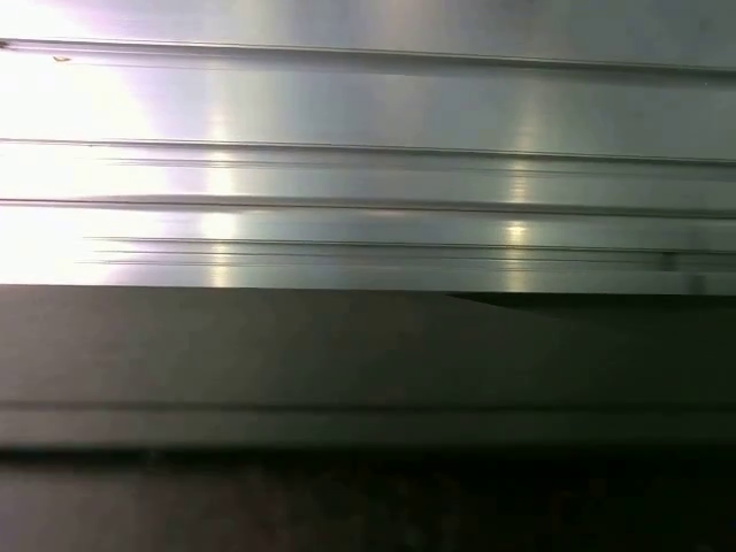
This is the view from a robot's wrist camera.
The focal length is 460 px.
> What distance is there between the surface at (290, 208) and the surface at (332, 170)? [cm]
Approximately 2.5 cm.
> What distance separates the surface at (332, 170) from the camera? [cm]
Approximately 19.8 cm.
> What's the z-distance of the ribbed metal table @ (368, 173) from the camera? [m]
Approximately 0.199 m.
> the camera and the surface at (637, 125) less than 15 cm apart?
Nope.
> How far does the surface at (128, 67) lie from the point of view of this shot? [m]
Approximately 0.182 m.
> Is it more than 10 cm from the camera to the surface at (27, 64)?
Yep.
